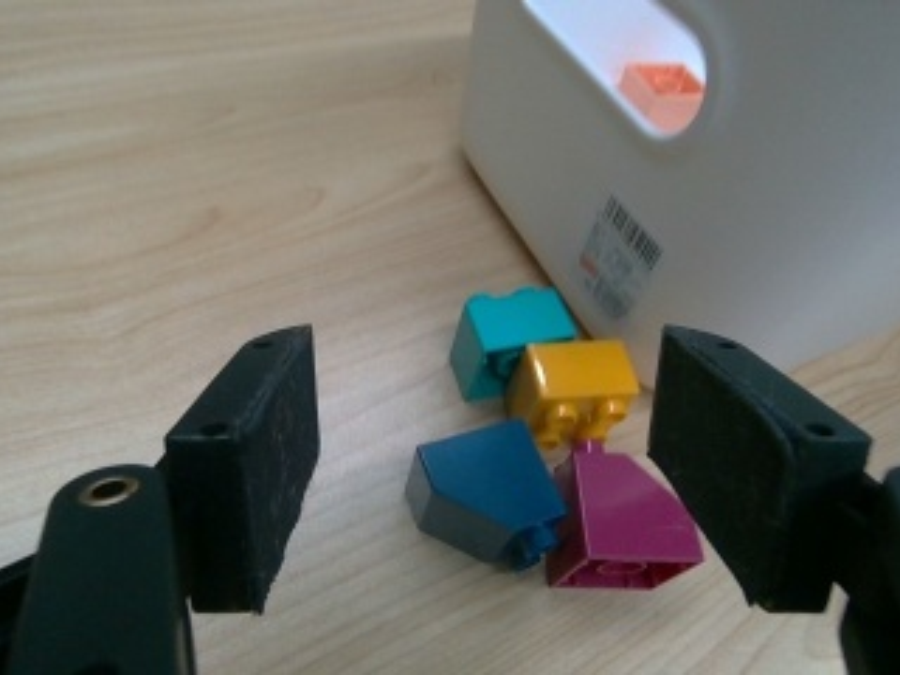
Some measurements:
Input: width of the yellow block near x=575, y=383? [cm]
Output: 4.0 cm.
Input: If I'm looking through this camera, how far away is the dark blue block near x=482, y=499? [cm]
Output: 15.5 cm.
Input: Can you estimate how far the yellow block near x=575, y=383 is from the dark blue block near x=482, y=499? [cm]
Output: 4.7 cm.
